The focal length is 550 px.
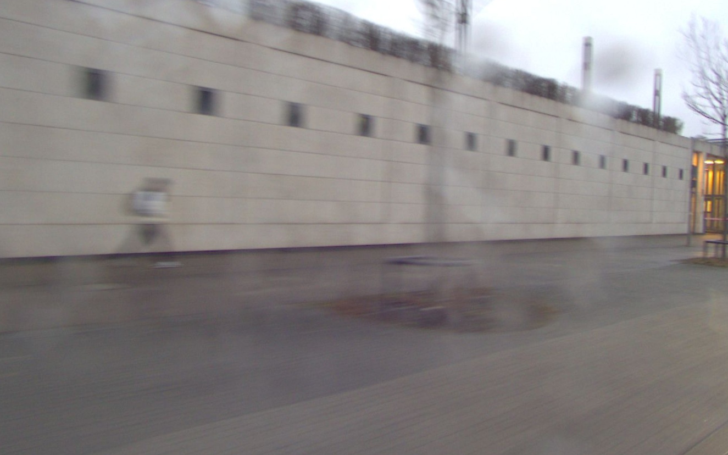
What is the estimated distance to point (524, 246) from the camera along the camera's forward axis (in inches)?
708

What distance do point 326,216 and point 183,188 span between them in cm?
403

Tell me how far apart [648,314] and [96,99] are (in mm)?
10467

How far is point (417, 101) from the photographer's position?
16820mm

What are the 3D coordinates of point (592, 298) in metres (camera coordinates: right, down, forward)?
(3.61, 1.08, 8.71)

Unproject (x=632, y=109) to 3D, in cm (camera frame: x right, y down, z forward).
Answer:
(1354, -574, 2752)

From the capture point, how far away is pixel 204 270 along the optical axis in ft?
32.9

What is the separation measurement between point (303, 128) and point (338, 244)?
3.20 metres

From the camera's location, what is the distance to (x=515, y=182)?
2037 cm

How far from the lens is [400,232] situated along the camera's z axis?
16503mm

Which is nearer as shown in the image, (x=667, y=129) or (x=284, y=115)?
(x=284, y=115)

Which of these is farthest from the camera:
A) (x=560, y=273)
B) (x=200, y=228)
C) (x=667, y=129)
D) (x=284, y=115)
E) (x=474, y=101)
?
(x=667, y=129)

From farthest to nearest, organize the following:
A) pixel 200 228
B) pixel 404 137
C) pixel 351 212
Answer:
pixel 404 137 → pixel 351 212 → pixel 200 228

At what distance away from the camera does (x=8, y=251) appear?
32.7 ft

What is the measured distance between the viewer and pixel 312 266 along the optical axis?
11.0m

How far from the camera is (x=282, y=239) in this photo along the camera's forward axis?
544 inches

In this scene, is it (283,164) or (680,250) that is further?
(680,250)

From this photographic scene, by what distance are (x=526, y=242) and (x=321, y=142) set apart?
9.24 metres

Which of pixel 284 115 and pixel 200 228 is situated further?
pixel 284 115

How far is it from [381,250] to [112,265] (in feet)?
22.6

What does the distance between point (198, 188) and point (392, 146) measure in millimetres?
6150

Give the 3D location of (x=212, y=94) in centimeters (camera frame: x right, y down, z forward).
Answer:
(-347, -294, 1243)

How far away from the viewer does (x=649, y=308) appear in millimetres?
8111
